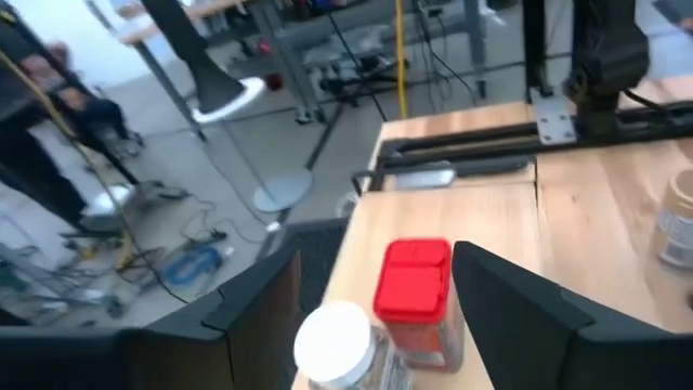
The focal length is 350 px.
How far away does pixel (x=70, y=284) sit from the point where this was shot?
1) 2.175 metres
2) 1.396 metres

1)

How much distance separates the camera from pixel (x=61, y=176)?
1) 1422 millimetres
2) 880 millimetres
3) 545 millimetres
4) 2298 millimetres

4)

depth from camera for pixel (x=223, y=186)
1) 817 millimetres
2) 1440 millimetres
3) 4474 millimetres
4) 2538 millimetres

4)

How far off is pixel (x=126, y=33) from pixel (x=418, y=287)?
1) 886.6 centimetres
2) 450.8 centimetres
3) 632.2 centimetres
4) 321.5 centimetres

4)

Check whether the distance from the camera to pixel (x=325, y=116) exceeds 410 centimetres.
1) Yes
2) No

2)

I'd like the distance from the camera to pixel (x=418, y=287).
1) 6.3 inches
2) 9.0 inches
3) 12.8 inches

2)

